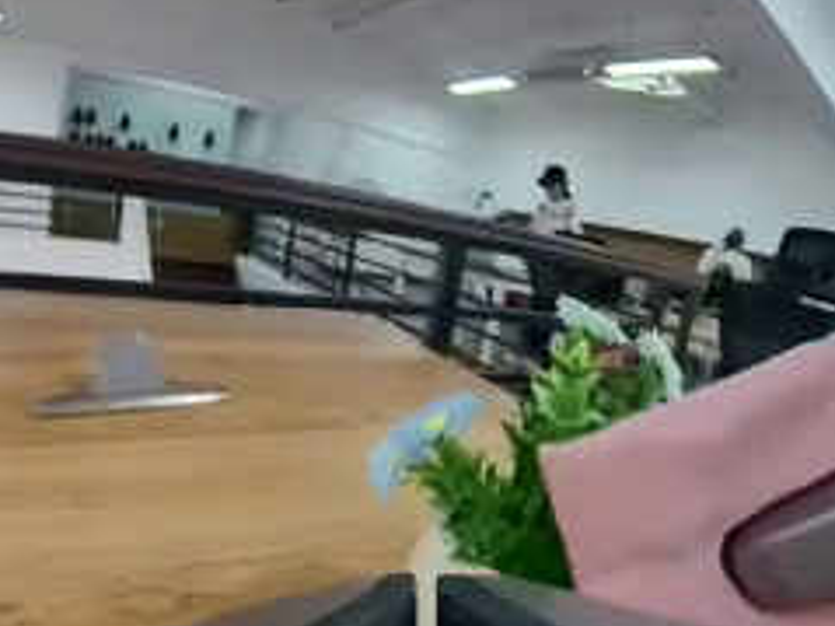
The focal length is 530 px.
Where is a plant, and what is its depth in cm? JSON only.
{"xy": [595, 375], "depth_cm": 20.7}
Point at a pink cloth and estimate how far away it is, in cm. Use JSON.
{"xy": [648, 494], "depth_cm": 14.8}
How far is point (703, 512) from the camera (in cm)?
14.3
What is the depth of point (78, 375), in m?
0.454
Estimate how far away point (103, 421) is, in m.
0.384
